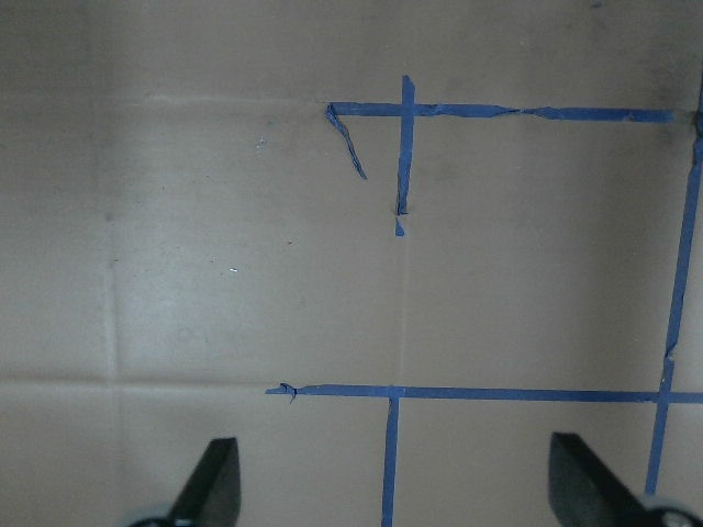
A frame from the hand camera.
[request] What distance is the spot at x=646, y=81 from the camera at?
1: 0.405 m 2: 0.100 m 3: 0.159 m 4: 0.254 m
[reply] 1
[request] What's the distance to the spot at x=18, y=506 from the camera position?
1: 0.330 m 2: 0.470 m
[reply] 2
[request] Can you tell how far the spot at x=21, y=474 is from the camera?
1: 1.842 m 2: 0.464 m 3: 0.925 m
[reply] 2
